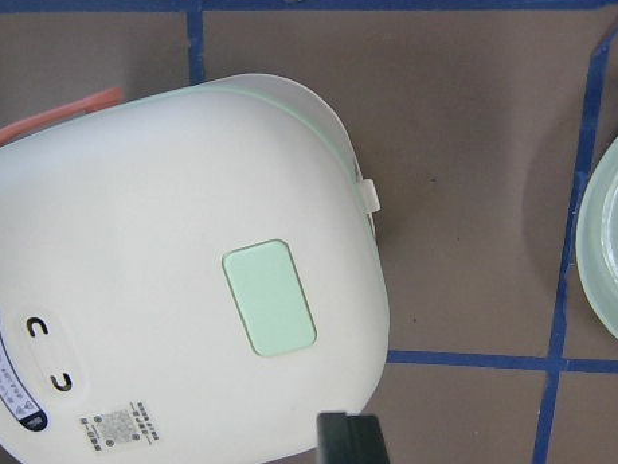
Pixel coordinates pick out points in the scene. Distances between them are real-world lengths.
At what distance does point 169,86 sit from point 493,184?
21.7cm

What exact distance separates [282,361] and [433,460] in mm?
278

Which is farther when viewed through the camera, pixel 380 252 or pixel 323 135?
pixel 380 252

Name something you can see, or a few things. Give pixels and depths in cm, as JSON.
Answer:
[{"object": "button", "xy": [266, 297], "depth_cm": 23.3}]

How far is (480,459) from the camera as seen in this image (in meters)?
0.465

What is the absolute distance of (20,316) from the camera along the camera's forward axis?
242mm

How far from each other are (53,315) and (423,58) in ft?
0.845

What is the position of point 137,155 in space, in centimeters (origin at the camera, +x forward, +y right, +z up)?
(22.3, -6.2, 2.8)

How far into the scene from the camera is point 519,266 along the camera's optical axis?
41.4cm

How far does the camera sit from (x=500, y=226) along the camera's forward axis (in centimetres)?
40.6

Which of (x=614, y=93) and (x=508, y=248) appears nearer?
(x=614, y=93)

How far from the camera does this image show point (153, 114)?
9.10 inches

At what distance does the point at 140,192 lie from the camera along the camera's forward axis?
224 mm

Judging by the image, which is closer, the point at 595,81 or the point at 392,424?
the point at 595,81

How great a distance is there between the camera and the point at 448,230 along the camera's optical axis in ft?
1.347

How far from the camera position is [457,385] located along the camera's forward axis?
447mm

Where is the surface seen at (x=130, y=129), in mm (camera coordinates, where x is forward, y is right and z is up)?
(228, -65, 38)

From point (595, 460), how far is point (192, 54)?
0.403 m
